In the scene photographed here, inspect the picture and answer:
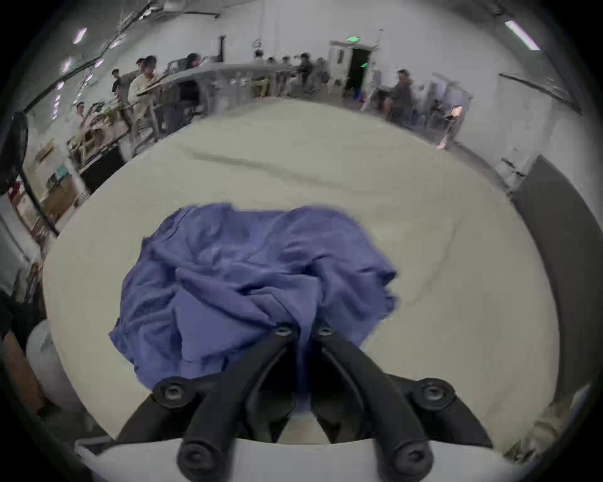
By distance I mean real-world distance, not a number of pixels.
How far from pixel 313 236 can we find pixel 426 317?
0.632ft

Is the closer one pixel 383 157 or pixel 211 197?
pixel 211 197

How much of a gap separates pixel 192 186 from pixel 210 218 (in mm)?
198

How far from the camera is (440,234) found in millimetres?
289

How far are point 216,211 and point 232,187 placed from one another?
0.494ft

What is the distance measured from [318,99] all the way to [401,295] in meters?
5.094

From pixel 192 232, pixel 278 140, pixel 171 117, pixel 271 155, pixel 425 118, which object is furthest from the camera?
pixel 425 118

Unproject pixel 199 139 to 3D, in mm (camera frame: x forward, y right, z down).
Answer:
(433, -314, -313)

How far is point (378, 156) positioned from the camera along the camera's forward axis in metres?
0.453

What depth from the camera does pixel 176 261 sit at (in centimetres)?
13.1

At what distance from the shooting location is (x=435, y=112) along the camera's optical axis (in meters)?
3.876

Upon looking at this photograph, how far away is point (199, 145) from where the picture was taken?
15.97 inches

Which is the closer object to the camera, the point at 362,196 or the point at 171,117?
the point at 362,196

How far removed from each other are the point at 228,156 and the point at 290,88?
4437 millimetres

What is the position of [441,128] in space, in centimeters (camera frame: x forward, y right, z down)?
(418.1, 494.3, -399.4)

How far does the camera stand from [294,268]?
140 millimetres

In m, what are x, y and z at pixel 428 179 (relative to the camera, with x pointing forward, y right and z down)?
(0.433, 0.384, -0.190)

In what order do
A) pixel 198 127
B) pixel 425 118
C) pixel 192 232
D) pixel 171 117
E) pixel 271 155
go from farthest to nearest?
pixel 425 118 > pixel 171 117 > pixel 198 127 > pixel 271 155 > pixel 192 232

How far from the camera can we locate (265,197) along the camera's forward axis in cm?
28.7

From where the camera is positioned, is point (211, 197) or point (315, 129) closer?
point (211, 197)

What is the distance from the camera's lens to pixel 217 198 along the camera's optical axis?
0.277 metres

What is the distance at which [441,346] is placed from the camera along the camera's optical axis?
0.164 m

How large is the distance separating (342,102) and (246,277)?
210.02 inches
